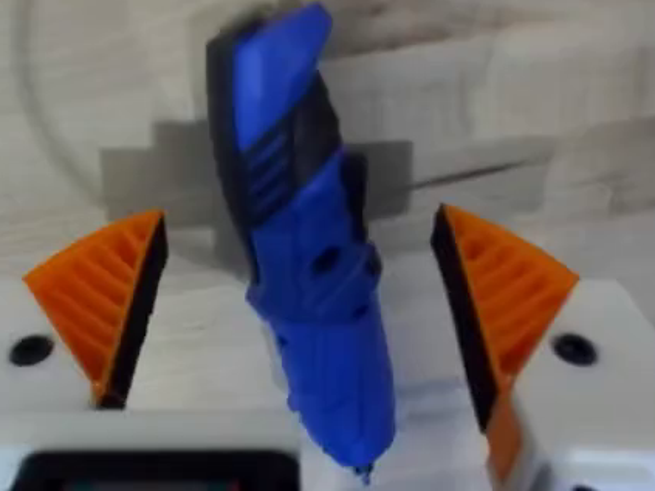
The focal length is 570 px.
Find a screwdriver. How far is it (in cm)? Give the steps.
Location: (313, 338)
Opposite edges: (249, 263), (367, 236)
Size in the image = sqrt((367 - 249)**2 + (263 - 236)**2) = 121 px
Real size ~ 4.7 cm
Depth = focal length * real size / size in the image = 570 * 4.7 / 121 = 22.1 cm
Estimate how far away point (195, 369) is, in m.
0.278
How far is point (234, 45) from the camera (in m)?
0.185
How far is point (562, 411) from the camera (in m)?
0.117
